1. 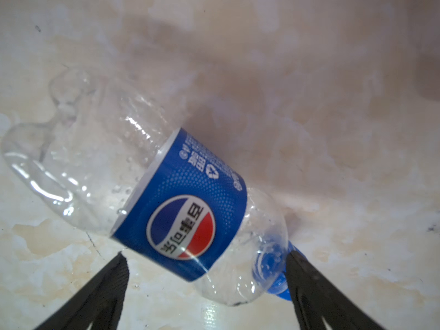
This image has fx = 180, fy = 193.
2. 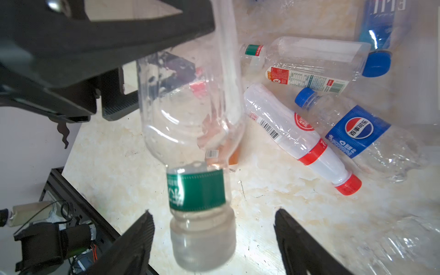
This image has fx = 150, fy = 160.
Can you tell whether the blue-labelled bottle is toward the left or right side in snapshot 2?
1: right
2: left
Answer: 1
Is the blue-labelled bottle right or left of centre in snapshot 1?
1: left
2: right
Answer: 1
